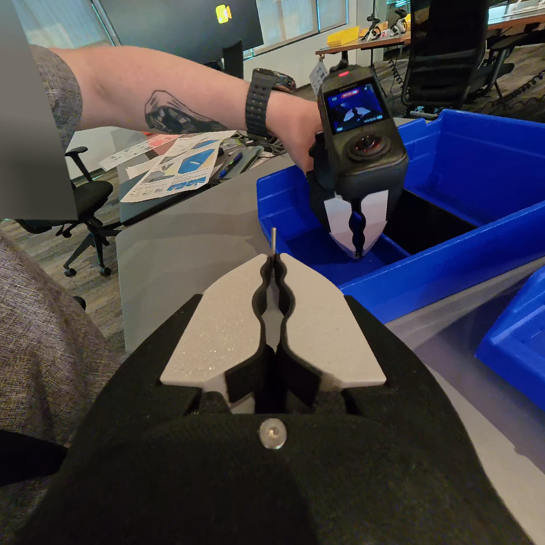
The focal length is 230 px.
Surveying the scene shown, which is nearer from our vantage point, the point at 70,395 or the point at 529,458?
the point at 529,458

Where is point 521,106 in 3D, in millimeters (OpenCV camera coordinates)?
(2113, -1401, 1977)

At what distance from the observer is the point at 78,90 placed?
260 millimetres

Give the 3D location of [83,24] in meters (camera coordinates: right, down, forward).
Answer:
(-2.565, -3.365, 3.192)

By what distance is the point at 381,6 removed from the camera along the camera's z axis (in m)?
4.430

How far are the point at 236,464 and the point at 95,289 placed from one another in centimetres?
205.2

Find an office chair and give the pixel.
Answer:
[85, 199]

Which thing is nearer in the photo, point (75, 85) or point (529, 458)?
point (529, 458)

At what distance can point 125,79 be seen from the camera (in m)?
0.259

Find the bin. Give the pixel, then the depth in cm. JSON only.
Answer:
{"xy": [416, 283], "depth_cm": 18.7}

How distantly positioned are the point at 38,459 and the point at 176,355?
0.707 ft

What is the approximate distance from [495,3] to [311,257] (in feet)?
10.088

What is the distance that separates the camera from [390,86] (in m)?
3.493

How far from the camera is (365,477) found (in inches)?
1.72

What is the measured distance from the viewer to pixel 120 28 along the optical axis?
2.439 metres

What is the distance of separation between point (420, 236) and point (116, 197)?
353.6 centimetres

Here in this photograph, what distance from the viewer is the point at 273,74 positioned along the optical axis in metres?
0.249

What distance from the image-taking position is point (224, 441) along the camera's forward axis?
4.8 centimetres

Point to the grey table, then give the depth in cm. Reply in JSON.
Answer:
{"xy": [190, 250], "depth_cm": 41.2}

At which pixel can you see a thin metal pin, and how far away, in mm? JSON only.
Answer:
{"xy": [274, 240], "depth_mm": 138}

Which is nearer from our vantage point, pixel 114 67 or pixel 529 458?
pixel 529 458
